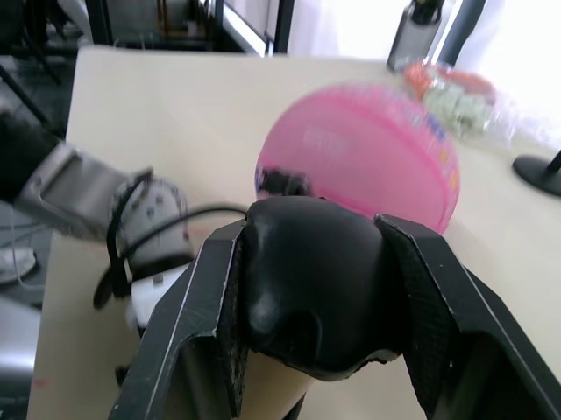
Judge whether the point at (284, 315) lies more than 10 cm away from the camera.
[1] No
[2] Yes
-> [1] No
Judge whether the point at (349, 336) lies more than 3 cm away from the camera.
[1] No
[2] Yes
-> [2] Yes
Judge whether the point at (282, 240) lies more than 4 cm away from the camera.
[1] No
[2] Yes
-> [2] Yes
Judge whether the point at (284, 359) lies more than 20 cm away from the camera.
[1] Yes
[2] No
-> [2] No
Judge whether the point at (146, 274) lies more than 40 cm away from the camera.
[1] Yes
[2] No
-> [2] No
